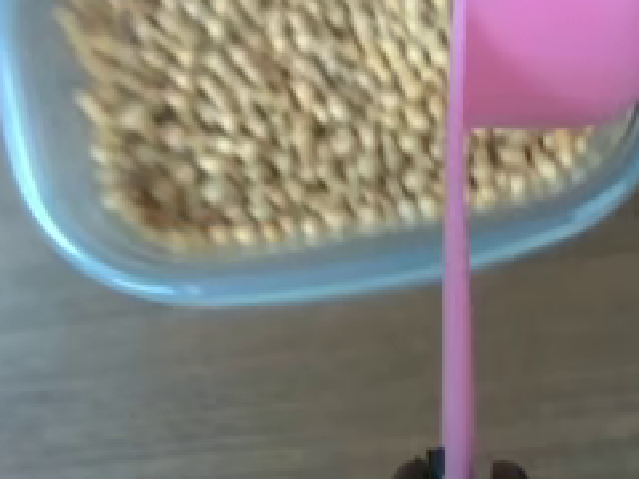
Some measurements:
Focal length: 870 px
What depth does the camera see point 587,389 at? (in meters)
Roughly 0.269m.

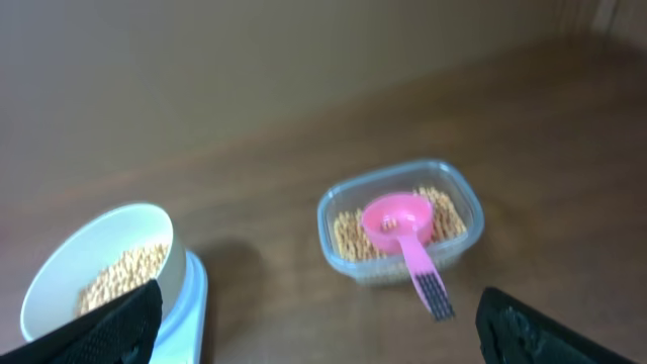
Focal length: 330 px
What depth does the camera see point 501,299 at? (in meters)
Roughly 0.084m.

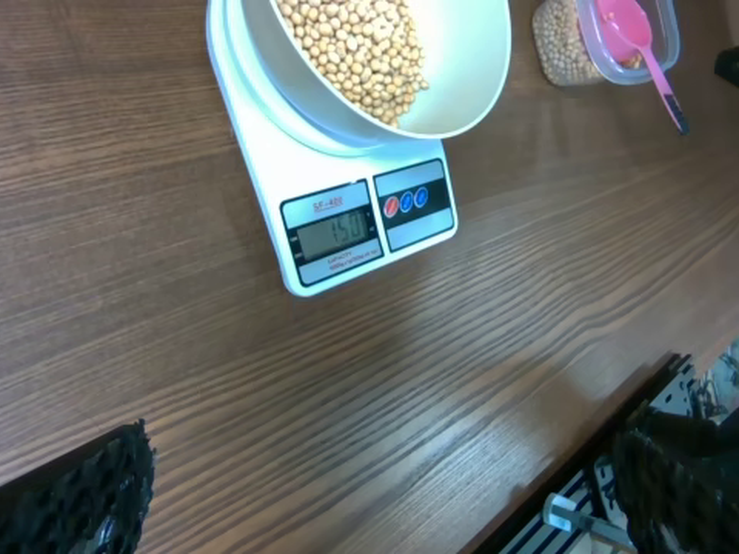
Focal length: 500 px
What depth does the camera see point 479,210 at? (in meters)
Roughly 0.424m.

